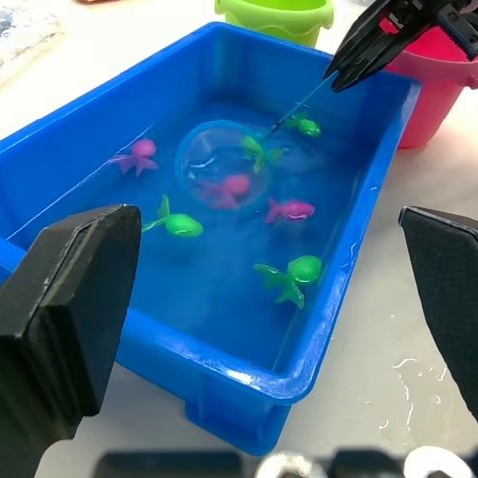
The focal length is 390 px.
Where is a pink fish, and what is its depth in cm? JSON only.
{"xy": [294, 211], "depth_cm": 27.3}
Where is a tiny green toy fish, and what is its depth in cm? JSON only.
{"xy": [303, 269], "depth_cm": 23.0}
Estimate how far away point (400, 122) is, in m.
0.254
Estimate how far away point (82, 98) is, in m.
0.242
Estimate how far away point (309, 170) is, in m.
0.319
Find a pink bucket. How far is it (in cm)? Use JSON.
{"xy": [453, 69], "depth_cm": 29.5}
